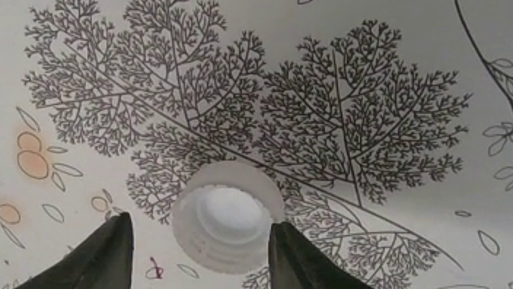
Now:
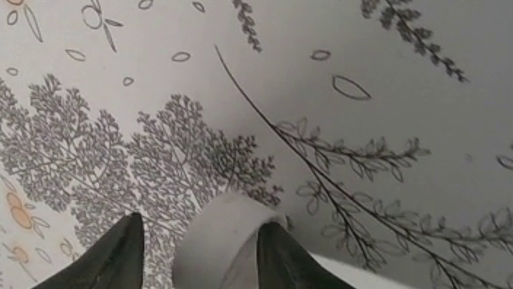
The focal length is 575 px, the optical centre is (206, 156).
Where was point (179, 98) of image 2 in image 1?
[374, 25]
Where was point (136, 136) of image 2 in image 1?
[287, 65]
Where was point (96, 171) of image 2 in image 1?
[202, 105]
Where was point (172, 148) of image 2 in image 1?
[336, 81]
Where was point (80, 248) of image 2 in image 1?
[124, 203]
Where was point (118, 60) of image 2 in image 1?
out of view
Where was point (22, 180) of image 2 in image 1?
[59, 115]
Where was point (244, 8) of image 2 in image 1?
out of view
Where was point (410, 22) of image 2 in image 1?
out of view
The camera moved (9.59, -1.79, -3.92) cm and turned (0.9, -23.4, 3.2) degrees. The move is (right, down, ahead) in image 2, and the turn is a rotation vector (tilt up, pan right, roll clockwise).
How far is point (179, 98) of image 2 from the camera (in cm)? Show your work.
In image 1: (374, 25)
Lens distortion: small
Without the rotation = (374, 25) rotated by (-0.9, 23.4, -3.2) degrees = (671, -15)
Parallax in x = 671 - 179 = 492 px
Pixels from centre = 671 - 206 = 465 px
Depth = (focal length * move right - pixels from centre * move ahead) / parallax = (575 * 9.59 - 465 * (-3.92)) / 492 = (5514.25 - (-1822.8)) / 492 = 7337.05 / 492 = 14.9 cm
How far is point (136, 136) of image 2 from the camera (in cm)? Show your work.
In image 1: (287, 65)
Lens distortion: small
Without the rotation = (287, 65) rotated by (-0.9, 23.4, -3.2) degrees = (550, 48)
Parallax in x = 550 - 136 = 414 px
Pixels from centre = 550 - 206 = 344 px
Depth = (focal length * move right - pixels from centre * move ahead) / parallax = (575 * 9.59 - 344 * (-3.92)) / 414 = (5514.25 - (-1348.48)) / 414 = 6862.73 / 414 = 16.6 cm
